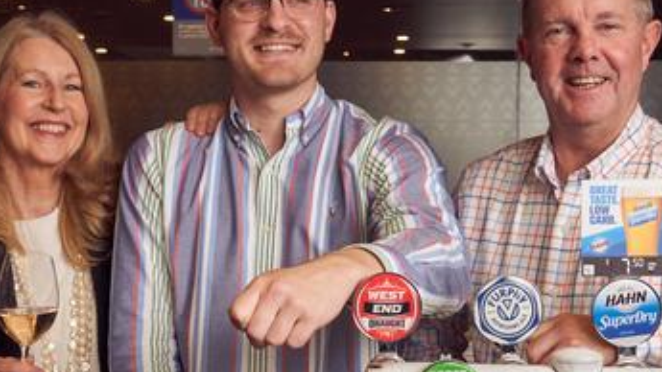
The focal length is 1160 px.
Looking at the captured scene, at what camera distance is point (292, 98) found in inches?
66.7

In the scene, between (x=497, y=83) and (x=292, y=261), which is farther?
(x=497, y=83)

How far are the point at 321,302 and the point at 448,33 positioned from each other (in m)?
3.09

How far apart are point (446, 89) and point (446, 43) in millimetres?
165

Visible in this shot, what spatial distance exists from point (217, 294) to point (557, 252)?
50 cm

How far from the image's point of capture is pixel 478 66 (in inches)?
163

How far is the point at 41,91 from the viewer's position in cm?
191

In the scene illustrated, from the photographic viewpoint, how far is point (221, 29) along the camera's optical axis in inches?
64.7

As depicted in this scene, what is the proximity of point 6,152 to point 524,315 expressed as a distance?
1.13 metres

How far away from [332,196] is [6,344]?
594 millimetres

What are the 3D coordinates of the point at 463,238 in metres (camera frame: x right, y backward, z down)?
(0.19, -1.65, 0.08)

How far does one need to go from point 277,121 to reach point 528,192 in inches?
16.2

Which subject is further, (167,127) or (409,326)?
(167,127)

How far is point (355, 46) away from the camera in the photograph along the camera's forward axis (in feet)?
13.5

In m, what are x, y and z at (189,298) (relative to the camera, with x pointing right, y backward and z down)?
(-0.21, -1.67, 0.16)

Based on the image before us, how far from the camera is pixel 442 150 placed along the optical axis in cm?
418

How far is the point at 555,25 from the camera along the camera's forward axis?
1712mm

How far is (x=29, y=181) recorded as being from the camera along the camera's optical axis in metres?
1.94

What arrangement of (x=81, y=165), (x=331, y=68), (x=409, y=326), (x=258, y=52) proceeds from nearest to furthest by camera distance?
(x=409, y=326) → (x=258, y=52) → (x=81, y=165) → (x=331, y=68)

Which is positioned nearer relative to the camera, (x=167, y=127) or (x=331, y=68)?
(x=167, y=127)

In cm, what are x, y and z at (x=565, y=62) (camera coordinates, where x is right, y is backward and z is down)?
(34, -170, -18)

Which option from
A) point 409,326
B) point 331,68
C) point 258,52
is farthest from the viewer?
point 331,68

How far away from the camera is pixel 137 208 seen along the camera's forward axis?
1.73 meters
